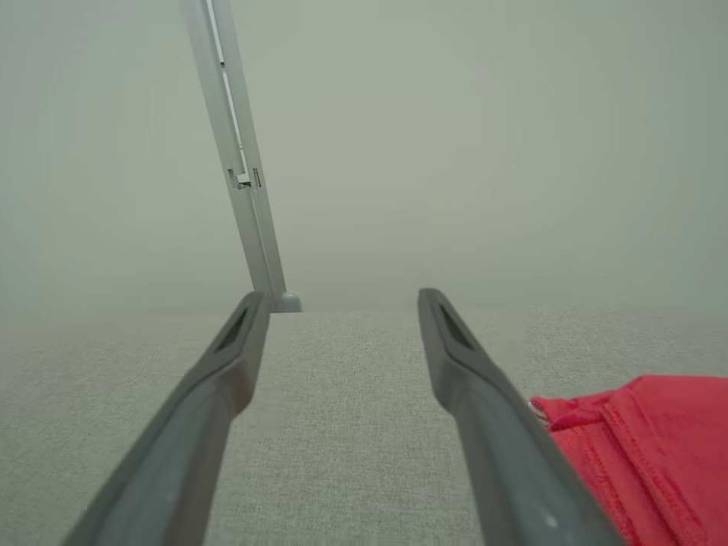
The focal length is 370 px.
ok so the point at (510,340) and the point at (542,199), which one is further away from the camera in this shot point at (542,199)
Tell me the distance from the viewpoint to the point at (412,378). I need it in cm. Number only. 34.2
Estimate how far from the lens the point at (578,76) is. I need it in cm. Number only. 58.4
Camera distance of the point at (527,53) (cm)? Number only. 57.6
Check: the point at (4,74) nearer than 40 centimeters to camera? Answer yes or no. no
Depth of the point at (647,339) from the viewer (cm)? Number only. 38.4
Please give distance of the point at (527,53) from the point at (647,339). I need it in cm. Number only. 44.2
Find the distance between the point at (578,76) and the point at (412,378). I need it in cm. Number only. 54.2
